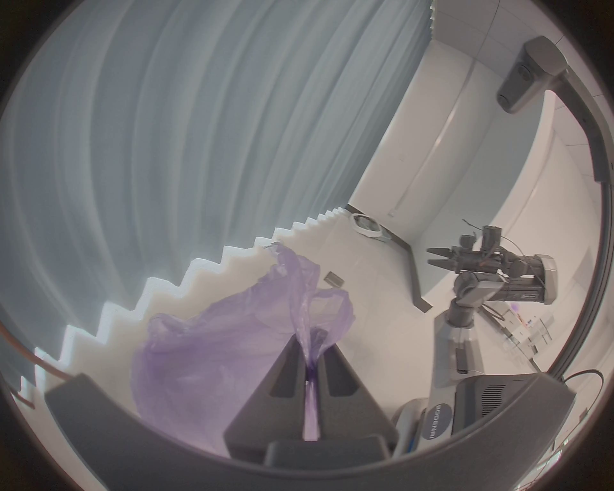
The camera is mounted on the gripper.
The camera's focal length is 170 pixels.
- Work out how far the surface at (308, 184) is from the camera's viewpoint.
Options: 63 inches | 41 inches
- 41 inches
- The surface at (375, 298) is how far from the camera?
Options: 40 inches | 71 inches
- 40 inches
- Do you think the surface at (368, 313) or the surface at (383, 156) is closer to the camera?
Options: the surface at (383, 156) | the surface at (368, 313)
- the surface at (368, 313)
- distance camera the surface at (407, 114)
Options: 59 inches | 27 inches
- 59 inches
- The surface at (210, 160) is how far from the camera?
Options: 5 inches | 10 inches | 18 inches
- 18 inches
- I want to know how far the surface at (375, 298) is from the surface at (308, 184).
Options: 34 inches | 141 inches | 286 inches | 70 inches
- 34 inches
